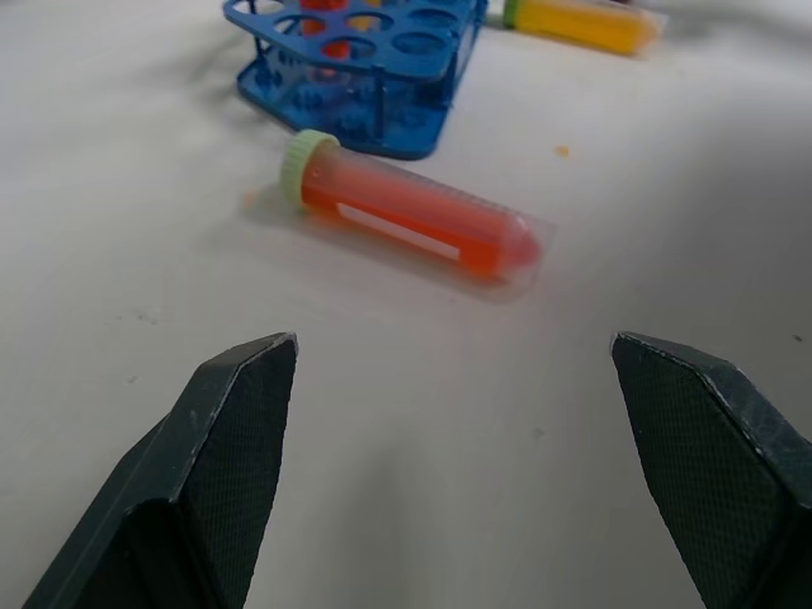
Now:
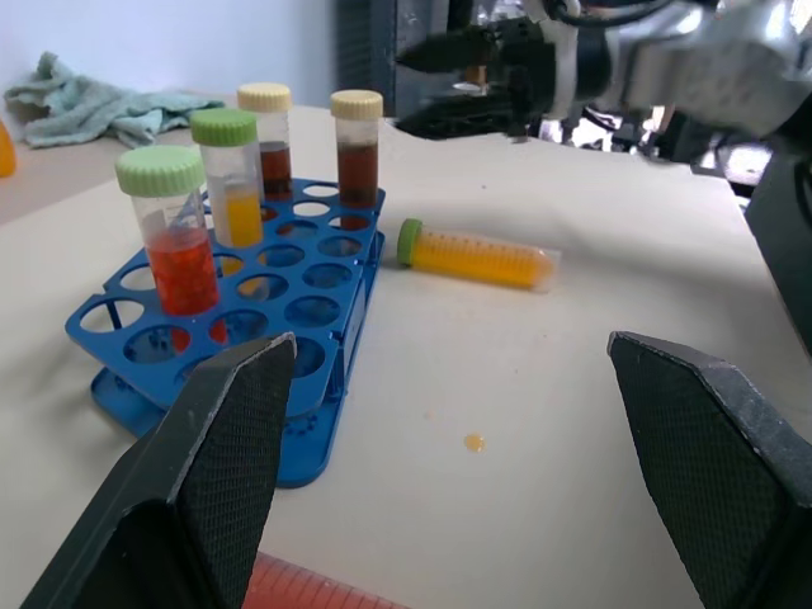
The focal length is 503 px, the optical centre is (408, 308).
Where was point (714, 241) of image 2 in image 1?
out of view
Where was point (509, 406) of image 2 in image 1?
[597, 132]
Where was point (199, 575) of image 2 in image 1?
on the gripper
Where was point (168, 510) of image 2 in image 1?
on the gripper
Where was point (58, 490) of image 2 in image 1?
[221, 142]
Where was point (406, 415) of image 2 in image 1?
[504, 127]
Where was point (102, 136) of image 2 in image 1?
out of view
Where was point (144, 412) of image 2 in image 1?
[281, 99]
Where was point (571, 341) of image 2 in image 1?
[664, 97]
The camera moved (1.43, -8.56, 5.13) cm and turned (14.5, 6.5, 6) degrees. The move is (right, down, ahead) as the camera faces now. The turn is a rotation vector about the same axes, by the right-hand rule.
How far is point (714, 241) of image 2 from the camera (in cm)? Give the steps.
Same point in image 1: out of view, so can't triangulate
Depth ≈ 45.3 cm
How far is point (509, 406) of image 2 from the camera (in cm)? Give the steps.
Same point in image 1: (597, 132)
Lens distortion: small
Without the rotation = (597, 132) rotated by (-14.5, -6.5, -6) degrees = (514, 255)
Parallax in y = 255 − 406 = -151 px
Pixels from centre = 255 − 308 = -53 px
Depth = (focal length × move down − pixels from centre × move ahead) / parallax = (503 × (-8.56) − (-53) × 5.13) / (-151) = (-4305.68 − (-271.89)) / (-151) = -4033.79 / (-151) = 26.7 cm
